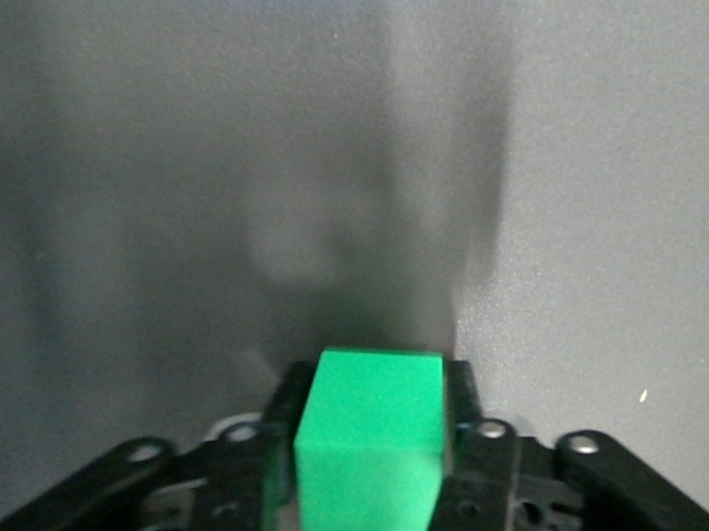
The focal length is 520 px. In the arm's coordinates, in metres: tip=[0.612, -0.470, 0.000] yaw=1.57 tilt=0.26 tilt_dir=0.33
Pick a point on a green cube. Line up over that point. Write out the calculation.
Green cube: pixel (370, 445)
Spot straight below the gripper: (380, 401)
Error right in the picture ≈ -0.003 m
Error up in the picture ≈ 0.026 m (measured in the arm's xy plane; from this camera angle, the point appears below the landing spot)
Picture right, in the arm's axes = (cos(yaw), sin(yaw)) = (cos(1.57), sin(1.57)) = (0.001, 1.000)
Picture up, in the arm's axes = (-sin(yaw), cos(yaw)) = (-1.000, 0.001)
Move = error right × picture right + error up × picture up = -0.003 × (0.001, 1.000) + 0.026 × (-1.000, 0.001) = (-0.026, -0.003) m
New position = tip + move = (0.612, -0.470) + (-0.026, -0.003) = (0.586, -0.473) m
Distance to move = √((-0.026)² + (-0.003)²) = 0.026 m
Lined up to begin with (within 0.02 m)? 0.026 ≥ 0.02, so no
